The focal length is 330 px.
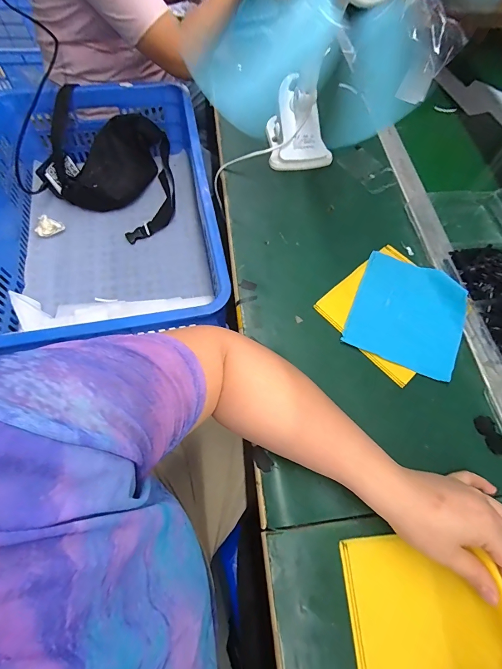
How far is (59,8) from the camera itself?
28.71 inches

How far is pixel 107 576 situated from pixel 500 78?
3.981 ft

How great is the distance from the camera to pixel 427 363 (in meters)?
0.430

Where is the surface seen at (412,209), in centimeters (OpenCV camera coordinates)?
(26.2, -20.3, 54.3)

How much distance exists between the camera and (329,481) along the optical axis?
0.359 meters

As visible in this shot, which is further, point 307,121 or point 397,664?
point 307,121

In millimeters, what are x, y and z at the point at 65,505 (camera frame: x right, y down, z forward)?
(-87, 80, 156)

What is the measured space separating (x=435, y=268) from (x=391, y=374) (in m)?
0.190

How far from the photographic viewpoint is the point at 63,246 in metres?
0.727

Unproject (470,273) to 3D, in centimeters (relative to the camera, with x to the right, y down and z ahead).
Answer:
(31.0, -8.6, 47.3)

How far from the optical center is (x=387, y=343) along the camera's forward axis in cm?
44.3

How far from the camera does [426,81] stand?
690 millimetres

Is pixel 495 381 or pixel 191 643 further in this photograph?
pixel 495 381

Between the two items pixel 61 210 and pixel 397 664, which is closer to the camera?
pixel 397 664

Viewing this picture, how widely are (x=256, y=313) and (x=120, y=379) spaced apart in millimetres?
261

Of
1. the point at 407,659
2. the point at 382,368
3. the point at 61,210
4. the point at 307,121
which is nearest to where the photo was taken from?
the point at 407,659

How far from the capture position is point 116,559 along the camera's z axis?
7.25 inches

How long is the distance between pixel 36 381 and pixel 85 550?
3.42 inches

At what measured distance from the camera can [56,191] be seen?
2.546ft

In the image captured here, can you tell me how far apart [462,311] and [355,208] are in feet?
0.758

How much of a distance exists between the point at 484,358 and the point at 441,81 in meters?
0.641

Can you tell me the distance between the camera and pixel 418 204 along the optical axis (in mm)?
543

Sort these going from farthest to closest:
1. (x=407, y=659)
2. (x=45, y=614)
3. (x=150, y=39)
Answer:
(x=150, y=39), (x=407, y=659), (x=45, y=614)
